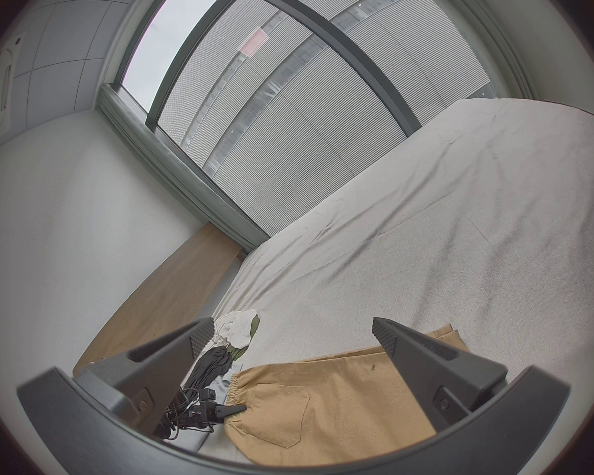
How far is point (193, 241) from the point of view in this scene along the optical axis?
4.023 feet

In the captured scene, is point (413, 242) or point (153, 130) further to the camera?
point (153, 130)

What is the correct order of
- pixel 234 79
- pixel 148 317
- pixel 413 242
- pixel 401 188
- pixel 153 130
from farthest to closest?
1. pixel 153 130
2. pixel 234 79
3. pixel 148 317
4. pixel 401 188
5. pixel 413 242

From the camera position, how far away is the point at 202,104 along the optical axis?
3.327ft

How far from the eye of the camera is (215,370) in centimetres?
46.0

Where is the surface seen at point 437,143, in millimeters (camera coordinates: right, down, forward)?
(557, -363, 505)

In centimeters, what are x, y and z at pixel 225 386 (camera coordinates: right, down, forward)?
(-21.2, 45.2, 39.4)

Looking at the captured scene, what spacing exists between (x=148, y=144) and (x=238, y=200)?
37.97 inches

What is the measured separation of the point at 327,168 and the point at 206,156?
1.01 metres

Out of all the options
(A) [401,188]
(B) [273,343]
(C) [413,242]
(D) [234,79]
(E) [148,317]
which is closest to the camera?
(C) [413,242]

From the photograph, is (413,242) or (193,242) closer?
(413,242)

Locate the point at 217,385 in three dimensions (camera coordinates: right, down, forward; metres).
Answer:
(-0.249, 0.472, 0.407)

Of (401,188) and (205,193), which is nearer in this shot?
(401,188)

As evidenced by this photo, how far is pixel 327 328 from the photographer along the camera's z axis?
0.35 meters

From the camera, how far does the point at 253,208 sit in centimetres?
143.3

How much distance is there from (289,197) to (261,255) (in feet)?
1.60

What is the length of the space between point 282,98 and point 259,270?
3.665 feet

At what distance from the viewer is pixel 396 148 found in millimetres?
810

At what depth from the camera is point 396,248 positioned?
367 millimetres

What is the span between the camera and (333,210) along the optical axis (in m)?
0.83

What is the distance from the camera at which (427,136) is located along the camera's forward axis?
611mm

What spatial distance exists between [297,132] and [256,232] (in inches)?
33.08

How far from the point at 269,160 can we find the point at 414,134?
3.171 ft
